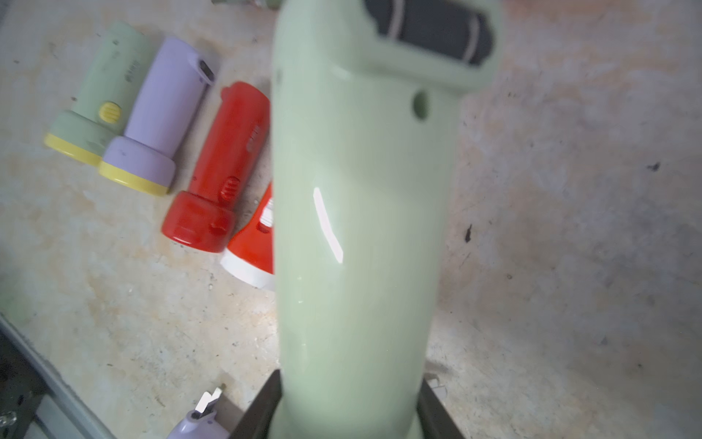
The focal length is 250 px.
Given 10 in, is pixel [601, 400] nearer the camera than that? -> yes
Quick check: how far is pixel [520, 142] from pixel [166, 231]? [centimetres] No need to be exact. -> roughly 25 cm
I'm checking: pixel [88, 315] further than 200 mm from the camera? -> yes
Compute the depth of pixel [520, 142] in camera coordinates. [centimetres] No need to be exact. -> roughly 16 cm
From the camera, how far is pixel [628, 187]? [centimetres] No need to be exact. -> roughly 15 cm
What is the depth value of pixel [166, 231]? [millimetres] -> roughly 175 mm
